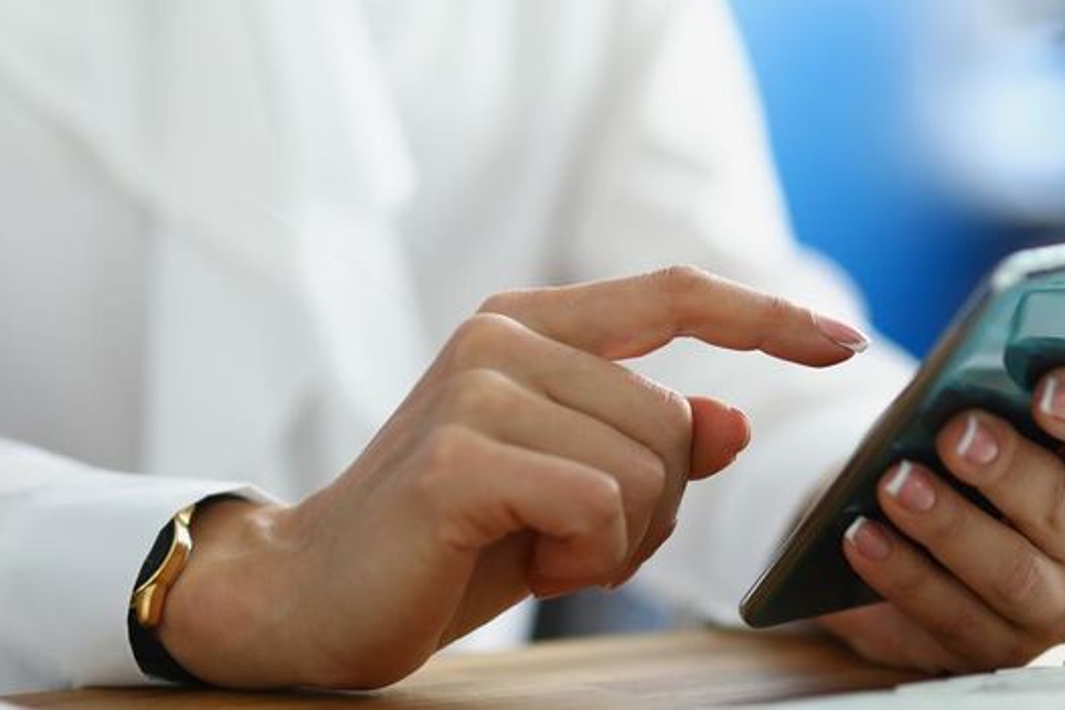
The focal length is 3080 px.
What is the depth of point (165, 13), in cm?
110.4
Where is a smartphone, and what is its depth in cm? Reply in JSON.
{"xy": [990, 378], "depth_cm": 76.4}
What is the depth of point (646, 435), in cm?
76.9
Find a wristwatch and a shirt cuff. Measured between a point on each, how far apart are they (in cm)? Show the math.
Wristwatch: at (157, 599), depth ≈ 80.1 cm
Shirt cuff: at (72, 577), depth ≈ 82.1 cm
Gap across the image ≈ 2.6 cm
Depth gap = 82.1 − 80.1 = 2.0 cm
Total distance = √(gap across the image² + depth gap²) = √(2.6² + 2.0²) = 3.3 cm
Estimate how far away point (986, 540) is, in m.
0.830
